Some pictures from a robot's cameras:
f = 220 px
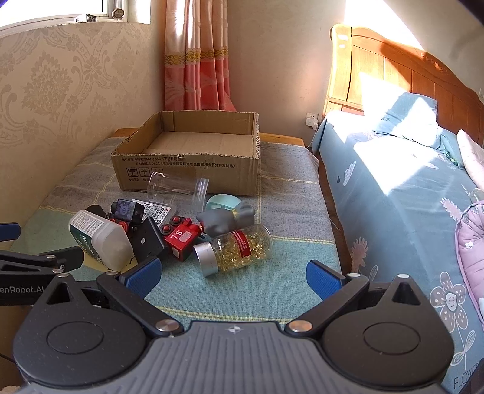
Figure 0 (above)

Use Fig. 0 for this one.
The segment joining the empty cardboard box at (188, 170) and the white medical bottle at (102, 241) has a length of 0.177 m.
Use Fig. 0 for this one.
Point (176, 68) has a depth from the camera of 0.828 m.
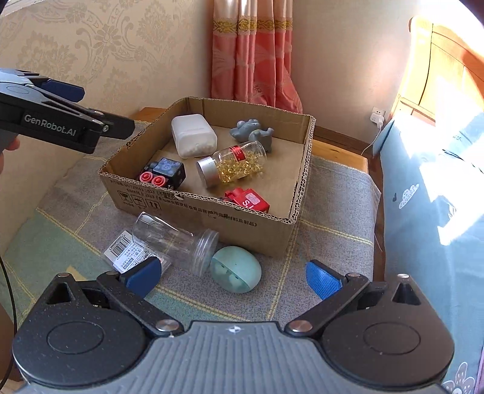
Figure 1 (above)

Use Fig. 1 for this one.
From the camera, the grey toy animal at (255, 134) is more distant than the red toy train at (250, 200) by 0.073 m.
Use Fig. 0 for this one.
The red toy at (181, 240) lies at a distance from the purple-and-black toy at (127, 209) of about 0.095 m.
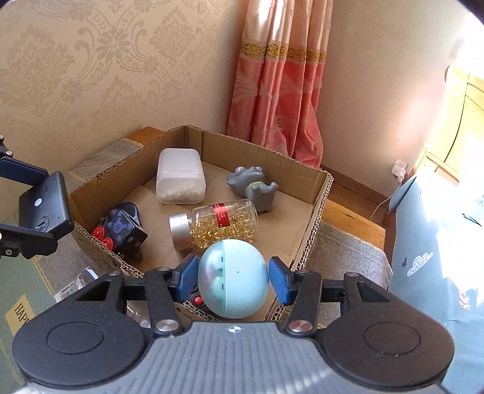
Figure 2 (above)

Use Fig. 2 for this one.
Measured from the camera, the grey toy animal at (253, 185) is 0.281 m away.
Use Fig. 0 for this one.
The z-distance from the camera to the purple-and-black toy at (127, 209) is 0.295 m.
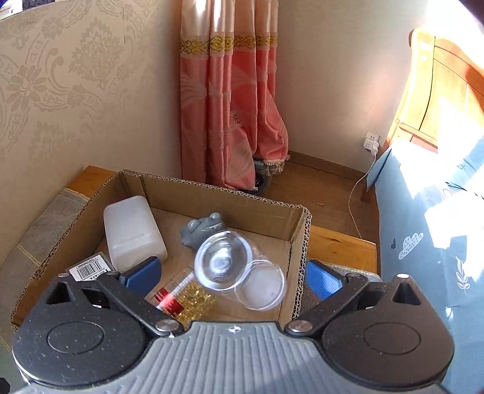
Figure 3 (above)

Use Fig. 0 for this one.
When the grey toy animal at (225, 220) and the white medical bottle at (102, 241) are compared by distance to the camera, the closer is the white medical bottle.
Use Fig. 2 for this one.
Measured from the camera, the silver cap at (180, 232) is 0.221 m away.
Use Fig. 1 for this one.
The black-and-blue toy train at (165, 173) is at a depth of 0.280 m.
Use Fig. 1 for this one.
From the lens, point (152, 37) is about 0.449 m away.
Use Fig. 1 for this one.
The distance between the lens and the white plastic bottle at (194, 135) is 0.331 m.
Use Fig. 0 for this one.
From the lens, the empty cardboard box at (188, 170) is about 0.350 m away.
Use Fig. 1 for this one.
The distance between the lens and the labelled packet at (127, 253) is 0.258 m.
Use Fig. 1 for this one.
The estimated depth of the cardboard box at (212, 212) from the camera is 0.232 m.
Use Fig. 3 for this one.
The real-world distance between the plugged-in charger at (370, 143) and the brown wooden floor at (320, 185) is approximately 0.394 m.
